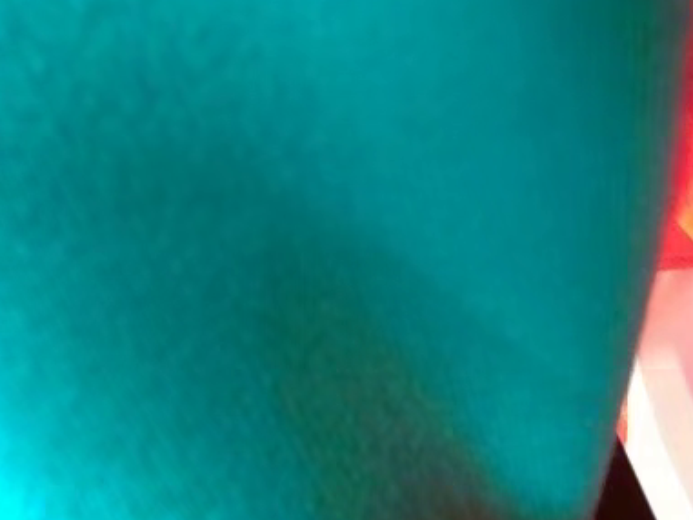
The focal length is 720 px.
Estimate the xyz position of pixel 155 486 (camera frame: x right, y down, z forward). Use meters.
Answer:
(-0.014, 0.016, 0.052)

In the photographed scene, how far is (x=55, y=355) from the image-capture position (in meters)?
0.048

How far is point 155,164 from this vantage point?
47mm

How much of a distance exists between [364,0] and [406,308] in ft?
0.074

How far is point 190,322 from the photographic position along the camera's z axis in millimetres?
50

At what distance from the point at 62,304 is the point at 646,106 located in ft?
0.156

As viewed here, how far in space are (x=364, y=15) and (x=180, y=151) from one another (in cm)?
1.5

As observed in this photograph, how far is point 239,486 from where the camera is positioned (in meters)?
0.054

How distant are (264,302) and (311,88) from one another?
0.051ft

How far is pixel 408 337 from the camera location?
0.056 meters

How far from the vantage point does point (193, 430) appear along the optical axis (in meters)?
0.052

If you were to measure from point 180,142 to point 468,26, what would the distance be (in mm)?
22

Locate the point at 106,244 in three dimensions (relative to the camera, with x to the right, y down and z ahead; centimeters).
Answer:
(-1.6, -0.1, 4.7)

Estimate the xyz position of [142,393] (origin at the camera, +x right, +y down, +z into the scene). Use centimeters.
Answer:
(-1.4, 0.9, 5.0)

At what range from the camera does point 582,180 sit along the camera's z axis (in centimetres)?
5.8

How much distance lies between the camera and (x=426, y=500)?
0.060 metres

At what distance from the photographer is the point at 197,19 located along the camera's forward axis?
0.045 metres
